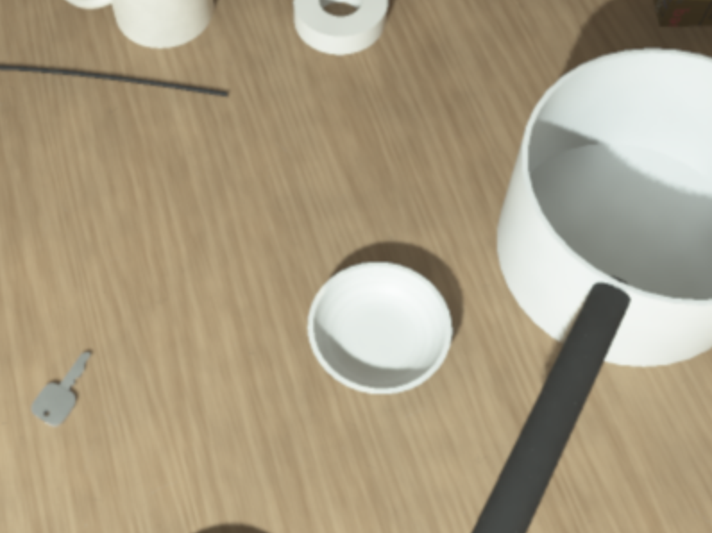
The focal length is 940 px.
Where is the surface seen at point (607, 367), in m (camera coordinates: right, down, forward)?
(0.154, 0.063, 0.591)

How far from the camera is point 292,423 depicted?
566 millimetres

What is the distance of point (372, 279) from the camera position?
1.963 feet

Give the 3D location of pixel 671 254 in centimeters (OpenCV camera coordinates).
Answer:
(20.3, -0.7, 62.5)

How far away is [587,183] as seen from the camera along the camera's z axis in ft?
2.124

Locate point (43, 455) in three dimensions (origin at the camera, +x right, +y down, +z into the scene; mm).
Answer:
(-188, 114, 550)

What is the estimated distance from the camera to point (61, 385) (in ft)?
1.861

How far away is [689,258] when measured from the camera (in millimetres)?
624

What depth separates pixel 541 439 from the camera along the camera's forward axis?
1.476 feet

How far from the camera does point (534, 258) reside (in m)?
0.557

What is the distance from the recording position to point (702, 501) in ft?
1.824

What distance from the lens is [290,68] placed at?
68.8 centimetres
